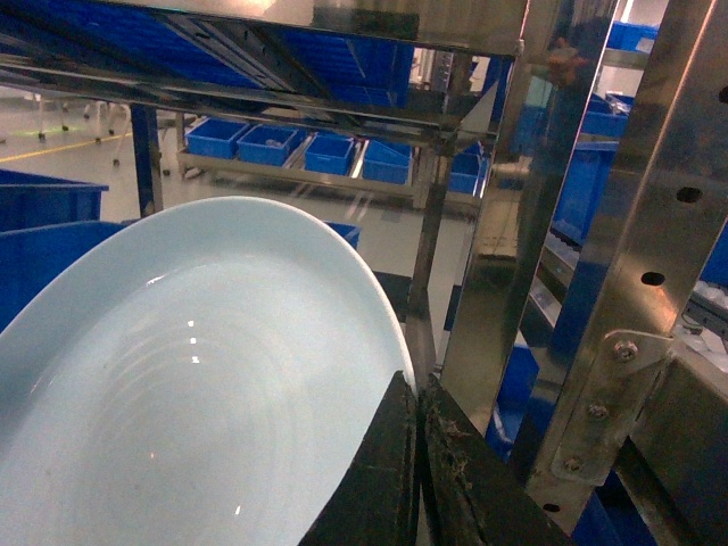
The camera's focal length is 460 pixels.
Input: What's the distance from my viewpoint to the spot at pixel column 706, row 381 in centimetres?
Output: 25.2 centimetres
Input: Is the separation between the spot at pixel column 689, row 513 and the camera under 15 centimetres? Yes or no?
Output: no
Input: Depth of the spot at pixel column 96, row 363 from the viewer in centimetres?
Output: 17.0 centimetres
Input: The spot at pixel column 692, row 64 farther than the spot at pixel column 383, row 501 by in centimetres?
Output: 15.2 centimetres
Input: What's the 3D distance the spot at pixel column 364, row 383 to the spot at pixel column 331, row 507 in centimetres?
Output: 5.8 centimetres
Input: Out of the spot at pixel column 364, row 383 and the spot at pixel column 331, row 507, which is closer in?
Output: the spot at pixel column 331, row 507
